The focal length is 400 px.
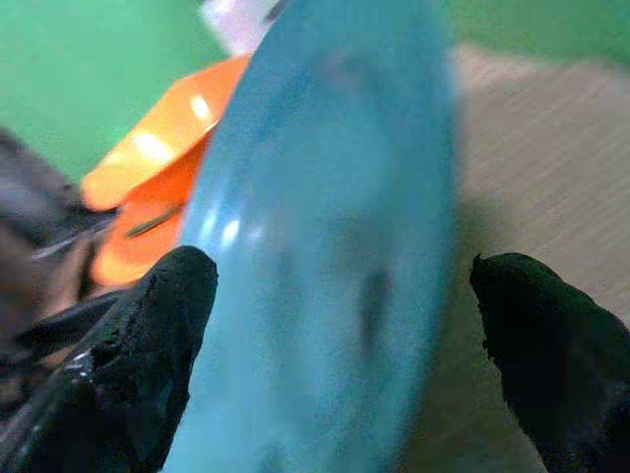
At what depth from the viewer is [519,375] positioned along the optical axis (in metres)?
0.078

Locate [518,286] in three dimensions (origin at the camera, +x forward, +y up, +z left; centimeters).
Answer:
(8.0, -1.1, -4.1)

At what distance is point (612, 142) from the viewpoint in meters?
0.150

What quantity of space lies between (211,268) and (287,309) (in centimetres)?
7.5

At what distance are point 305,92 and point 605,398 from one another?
6.27 inches

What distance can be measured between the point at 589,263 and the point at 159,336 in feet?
0.426

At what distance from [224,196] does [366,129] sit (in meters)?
0.109

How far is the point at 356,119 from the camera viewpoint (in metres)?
0.157

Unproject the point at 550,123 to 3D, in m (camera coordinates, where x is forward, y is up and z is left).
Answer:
(0.171, 0.046, -0.101)

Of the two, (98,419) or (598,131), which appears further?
(598,131)

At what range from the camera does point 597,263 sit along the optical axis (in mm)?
127

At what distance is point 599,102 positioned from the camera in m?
0.163

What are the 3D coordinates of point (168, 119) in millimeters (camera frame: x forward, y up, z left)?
(405, 114, 149)

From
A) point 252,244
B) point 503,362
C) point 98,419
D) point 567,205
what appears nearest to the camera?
point 98,419

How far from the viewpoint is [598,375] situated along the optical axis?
6.0cm

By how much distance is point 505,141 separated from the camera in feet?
0.590

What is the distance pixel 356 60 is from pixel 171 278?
113 millimetres

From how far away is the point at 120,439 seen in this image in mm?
61

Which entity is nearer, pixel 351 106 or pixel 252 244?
pixel 351 106

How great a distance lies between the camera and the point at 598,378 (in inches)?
2.37

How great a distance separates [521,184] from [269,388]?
12.9 cm

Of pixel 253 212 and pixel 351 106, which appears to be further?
pixel 253 212

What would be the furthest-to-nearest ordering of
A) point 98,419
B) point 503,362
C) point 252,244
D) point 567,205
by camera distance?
point 252,244 > point 567,205 > point 503,362 > point 98,419
